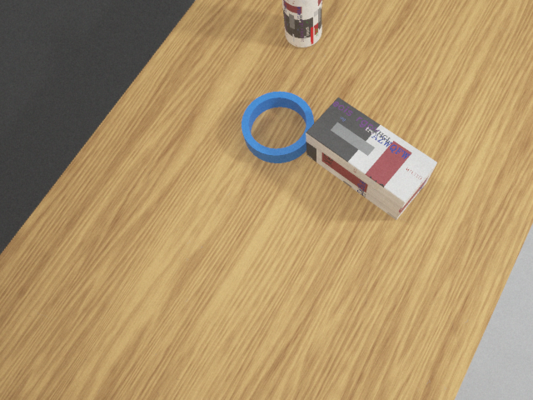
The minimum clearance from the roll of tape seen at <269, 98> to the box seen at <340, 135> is 0.005 m.
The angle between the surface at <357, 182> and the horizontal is 90°.
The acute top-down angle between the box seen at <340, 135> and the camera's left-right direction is 41°.
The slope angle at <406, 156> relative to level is 0°.
